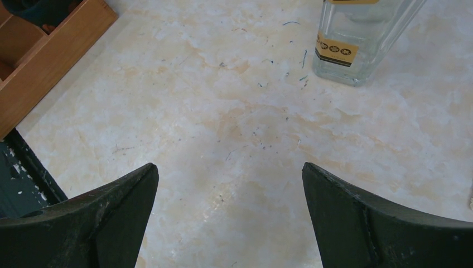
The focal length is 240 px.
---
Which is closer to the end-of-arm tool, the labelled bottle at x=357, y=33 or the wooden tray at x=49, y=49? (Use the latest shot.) The labelled bottle
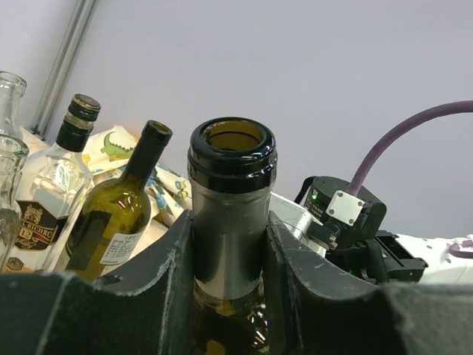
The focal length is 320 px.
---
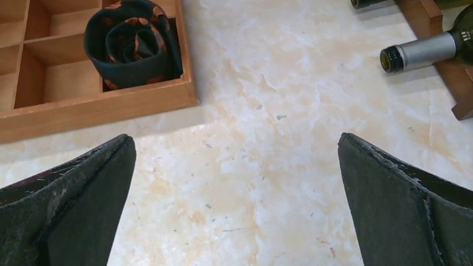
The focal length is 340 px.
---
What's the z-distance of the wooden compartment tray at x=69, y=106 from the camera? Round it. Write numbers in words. Thirty-two centimetres
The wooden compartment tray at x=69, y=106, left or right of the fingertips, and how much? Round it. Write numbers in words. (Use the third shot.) Left by sixteen centimetres
